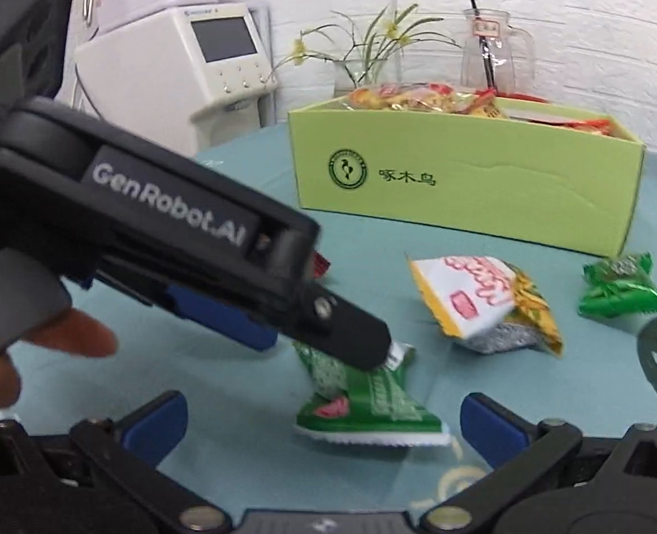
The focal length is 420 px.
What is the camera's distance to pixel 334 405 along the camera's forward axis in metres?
0.148

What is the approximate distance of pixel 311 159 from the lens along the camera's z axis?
0.352m

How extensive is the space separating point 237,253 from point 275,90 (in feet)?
3.008

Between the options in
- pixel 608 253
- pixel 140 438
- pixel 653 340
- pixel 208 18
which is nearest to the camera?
pixel 140 438

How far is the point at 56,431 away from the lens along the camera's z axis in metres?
0.173

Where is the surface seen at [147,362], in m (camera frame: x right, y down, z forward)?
(-0.101, 0.052, 0.215)

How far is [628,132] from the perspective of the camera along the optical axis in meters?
0.260

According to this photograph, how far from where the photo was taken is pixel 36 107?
0.237 feet

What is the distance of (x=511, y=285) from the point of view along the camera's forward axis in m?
0.191

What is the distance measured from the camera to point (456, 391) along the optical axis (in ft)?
0.598

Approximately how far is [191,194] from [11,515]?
0.070 m

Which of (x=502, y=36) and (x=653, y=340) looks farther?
(x=502, y=36)

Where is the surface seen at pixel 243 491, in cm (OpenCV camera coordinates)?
(-3.3, 8.7, 14.5)

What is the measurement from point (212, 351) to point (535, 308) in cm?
16.9

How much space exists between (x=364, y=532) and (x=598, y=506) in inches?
1.50

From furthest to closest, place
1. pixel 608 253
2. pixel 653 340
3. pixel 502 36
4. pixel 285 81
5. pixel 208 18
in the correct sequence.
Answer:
pixel 285 81 > pixel 208 18 > pixel 502 36 > pixel 608 253 > pixel 653 340

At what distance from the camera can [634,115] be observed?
22.39 inches

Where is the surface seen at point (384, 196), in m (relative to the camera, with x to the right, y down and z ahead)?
(0.045, -0.058, 0.337)

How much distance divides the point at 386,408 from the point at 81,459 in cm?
10.6

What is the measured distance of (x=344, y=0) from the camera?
2.410 ft

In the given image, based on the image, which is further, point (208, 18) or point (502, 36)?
point (208, 18)

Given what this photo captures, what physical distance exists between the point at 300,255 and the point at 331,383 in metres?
0.075

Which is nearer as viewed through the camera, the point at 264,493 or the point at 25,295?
the point at 25,295
